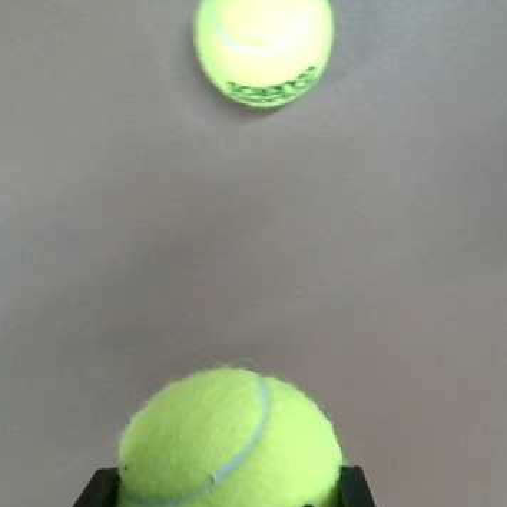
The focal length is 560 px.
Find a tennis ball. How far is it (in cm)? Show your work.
Position in the image: (231, 457)
Edge pixels: (120, 493), (336, 502)
Size in pixels = √((336 - 120)² + (502 - 493)²) = 216 px
True size ≈ 5.3 cm
Distance from the camera = focal length × true size / size in pixels = 560 × 5.3 / 216 = 13.7 cm
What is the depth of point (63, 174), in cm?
32.2
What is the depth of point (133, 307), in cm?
34.9
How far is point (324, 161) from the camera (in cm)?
32.4
